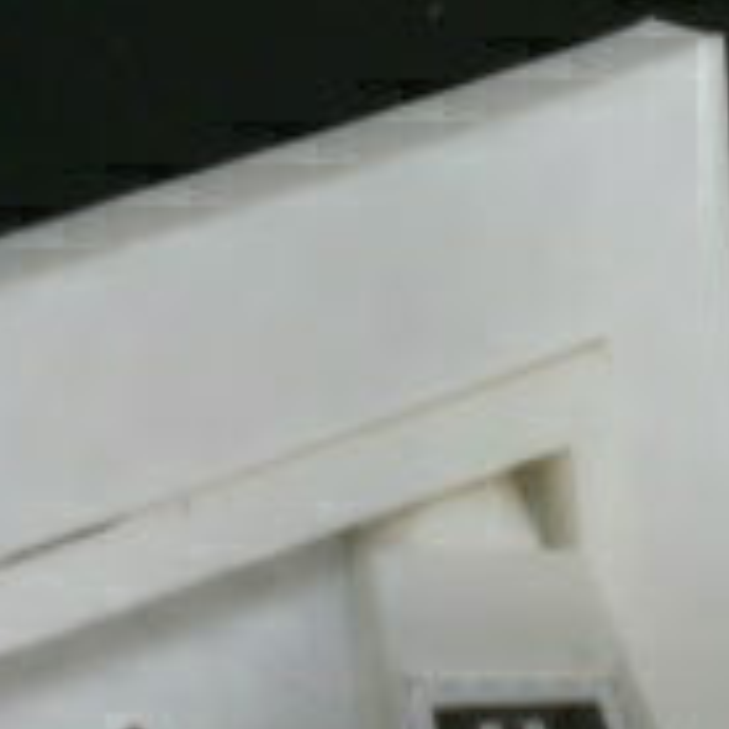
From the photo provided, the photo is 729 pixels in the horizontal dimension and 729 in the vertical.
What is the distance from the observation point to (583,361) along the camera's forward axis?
0.12 m

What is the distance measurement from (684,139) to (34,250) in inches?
3.67

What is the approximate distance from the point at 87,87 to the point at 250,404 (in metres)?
0.04

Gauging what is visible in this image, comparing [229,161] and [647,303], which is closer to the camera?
[647,303]

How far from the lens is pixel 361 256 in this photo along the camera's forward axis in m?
0.11

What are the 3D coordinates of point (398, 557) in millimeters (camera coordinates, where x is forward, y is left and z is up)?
(121, -5, -16)

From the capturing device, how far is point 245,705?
15.2 centimetres

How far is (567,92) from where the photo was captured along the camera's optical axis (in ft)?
0.38

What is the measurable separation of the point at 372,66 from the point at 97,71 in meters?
0.04

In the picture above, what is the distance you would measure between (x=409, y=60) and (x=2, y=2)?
0.06m

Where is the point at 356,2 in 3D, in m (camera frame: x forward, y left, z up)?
(0.137, 0.001, 0.033)

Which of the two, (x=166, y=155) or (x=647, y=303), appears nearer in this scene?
(x=647, y=303)

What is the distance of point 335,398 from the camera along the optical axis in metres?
0.12

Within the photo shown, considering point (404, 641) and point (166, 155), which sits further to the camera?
point (166, 155)

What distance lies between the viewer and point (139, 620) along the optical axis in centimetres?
14.9

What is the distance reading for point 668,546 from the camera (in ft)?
0.40

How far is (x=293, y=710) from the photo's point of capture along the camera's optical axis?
0.15 m

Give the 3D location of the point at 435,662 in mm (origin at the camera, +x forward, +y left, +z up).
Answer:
(103, -9, -21)

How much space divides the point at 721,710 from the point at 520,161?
2.36 inches

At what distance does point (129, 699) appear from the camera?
151 millimetres
